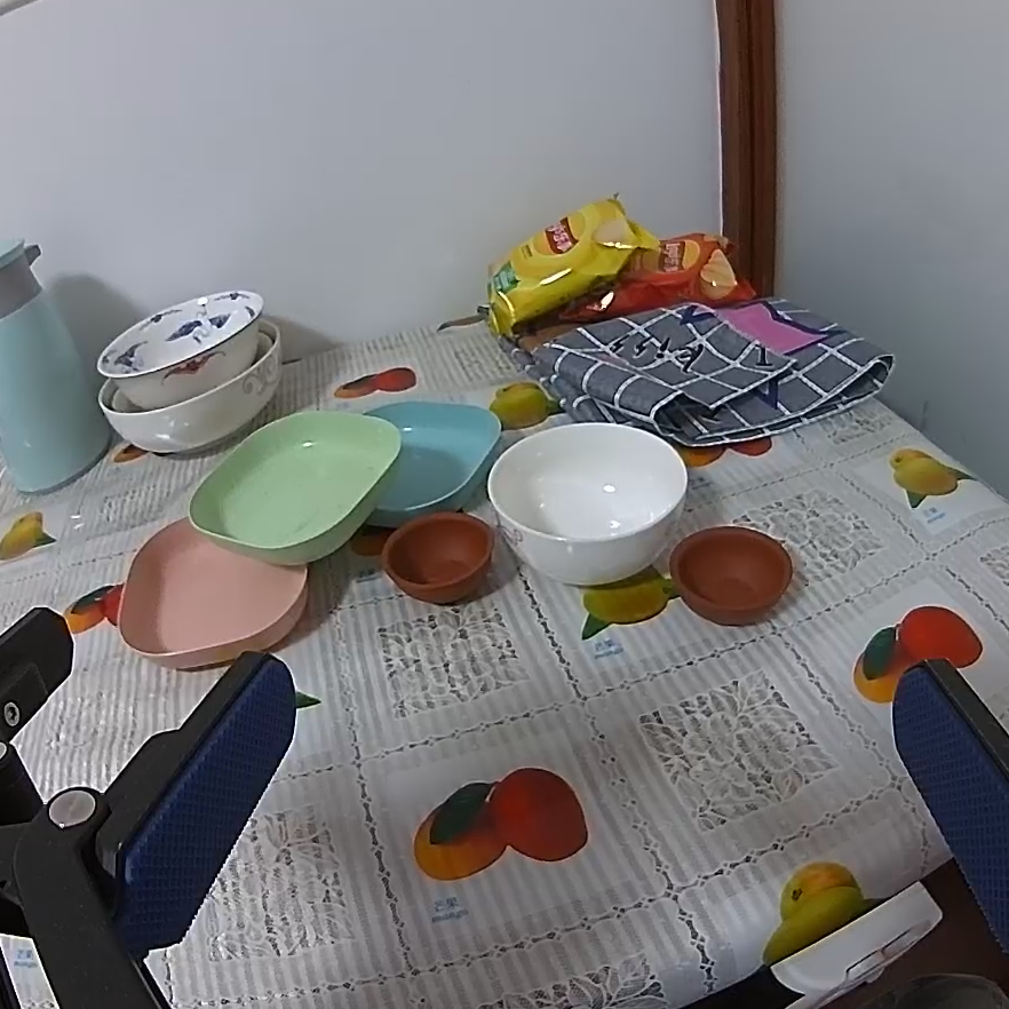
Prompt: Looking at this photo's reflection in a mirror, which side of the picture is the brown bowl located at (x=730, y=574) on, left or right?
Response: left

Prompt: If the brown bowl located at (x=730, y=574) were pushed directly toward the centre of the photo, which way would it move in the image, left or right?
Response: left

